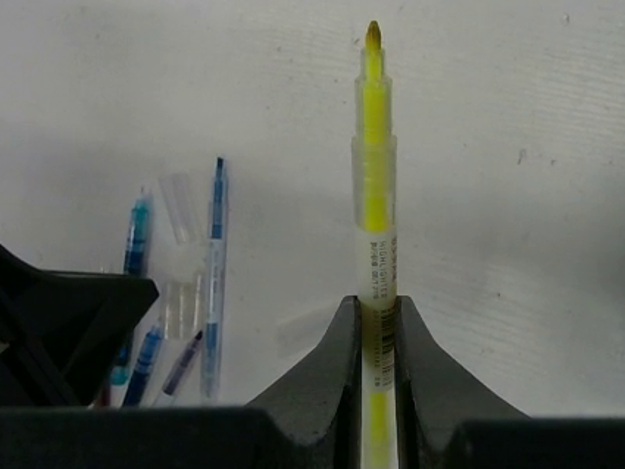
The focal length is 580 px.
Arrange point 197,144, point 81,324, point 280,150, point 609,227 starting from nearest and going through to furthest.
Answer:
point 609,227, point 81,324, point 280,150, point 197,144

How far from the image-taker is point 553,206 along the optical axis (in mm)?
260

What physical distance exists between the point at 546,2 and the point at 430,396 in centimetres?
23.2

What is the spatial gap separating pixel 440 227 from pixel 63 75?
24.8cm

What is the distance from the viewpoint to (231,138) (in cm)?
32.6

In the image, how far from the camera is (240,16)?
0.316 metres

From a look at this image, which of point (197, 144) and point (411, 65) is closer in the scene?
point (411, 65)

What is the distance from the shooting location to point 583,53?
0.247 meters

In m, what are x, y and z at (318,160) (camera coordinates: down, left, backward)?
(-0.039, -0.004, -0.306)

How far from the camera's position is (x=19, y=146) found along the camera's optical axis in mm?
389

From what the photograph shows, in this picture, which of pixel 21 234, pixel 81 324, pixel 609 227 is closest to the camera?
pixel 609 227

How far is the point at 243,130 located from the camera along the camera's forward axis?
0.322m

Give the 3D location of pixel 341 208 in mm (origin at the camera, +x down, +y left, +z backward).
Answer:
(-14, -16, -304)

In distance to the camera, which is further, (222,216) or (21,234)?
(21,234)

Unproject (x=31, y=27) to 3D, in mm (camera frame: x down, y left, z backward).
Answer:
(-127, 171, -374)

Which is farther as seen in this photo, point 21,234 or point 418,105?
point 21,234

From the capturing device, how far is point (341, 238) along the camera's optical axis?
305mm

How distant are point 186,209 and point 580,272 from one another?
0.217 meters

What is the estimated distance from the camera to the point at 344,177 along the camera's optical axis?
301mm

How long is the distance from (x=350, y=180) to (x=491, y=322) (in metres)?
0.101

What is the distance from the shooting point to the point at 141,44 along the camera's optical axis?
0.343 meters

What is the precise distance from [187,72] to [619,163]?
0.233 meters

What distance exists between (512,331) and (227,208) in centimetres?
16.7
